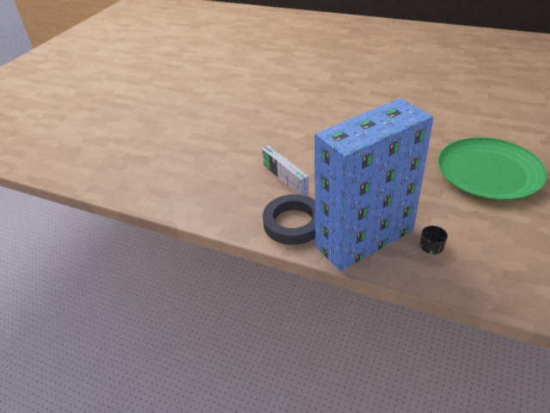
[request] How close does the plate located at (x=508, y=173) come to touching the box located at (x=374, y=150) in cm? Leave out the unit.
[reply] 14
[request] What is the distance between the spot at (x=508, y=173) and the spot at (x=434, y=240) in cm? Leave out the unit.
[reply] 27
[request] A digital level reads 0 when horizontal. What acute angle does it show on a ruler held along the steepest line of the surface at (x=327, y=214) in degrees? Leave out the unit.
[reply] 90
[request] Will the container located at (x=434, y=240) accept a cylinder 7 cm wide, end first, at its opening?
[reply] No.
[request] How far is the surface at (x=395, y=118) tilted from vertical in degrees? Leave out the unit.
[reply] 90
